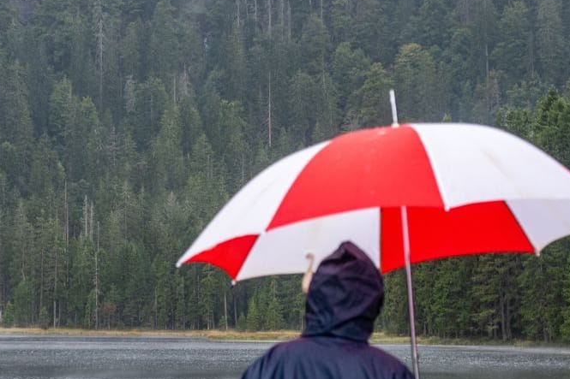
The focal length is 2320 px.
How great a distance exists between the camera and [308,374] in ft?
36.9

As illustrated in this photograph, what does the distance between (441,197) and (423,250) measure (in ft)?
11.2

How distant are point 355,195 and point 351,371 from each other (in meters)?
2.01

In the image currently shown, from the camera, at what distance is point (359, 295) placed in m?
11.3

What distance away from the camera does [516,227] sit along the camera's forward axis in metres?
15.9

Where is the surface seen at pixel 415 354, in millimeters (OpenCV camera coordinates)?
(851, 1081, 15166)

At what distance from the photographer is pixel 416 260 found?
54.0 feet

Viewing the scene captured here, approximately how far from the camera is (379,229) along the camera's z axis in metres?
16.2

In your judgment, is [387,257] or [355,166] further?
[387,257]

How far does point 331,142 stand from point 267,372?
11.5 feet

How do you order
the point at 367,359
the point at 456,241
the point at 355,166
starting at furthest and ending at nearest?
1. the point at 456,241
2. the point at 355,166
3. the point at 367,359

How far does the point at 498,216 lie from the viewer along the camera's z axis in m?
16.0

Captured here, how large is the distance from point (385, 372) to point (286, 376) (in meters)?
0.52

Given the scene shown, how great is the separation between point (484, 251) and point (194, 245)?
252cm

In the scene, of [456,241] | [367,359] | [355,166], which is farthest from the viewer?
[456,241]

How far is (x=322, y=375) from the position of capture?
11.2 metres

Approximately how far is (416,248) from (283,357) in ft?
16.1

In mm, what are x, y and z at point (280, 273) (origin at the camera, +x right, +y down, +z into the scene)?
(-28, 558, 15407)

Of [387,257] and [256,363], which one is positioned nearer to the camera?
[256,363]

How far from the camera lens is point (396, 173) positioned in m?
13.3

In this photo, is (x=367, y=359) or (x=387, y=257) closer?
(x=367, y=359)

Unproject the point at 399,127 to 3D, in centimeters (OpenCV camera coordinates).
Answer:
(70, -38, 1419)

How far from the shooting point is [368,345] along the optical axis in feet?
37.5
